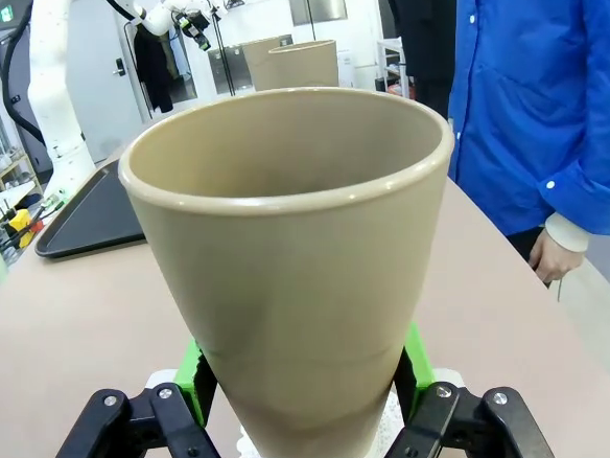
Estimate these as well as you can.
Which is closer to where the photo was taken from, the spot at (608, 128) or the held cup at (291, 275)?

The held cup at (291, 275) sits closer.

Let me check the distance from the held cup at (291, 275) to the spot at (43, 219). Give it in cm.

It's about 103.7 centimeters.

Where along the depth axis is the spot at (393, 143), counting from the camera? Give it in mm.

Around 107 millimeters.

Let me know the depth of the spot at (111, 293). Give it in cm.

33.9 centimeters, roughly.

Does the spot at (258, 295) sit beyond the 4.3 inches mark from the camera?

no

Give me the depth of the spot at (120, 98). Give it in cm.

The camera is 386.5 centimeters from the spot at (120, 98).

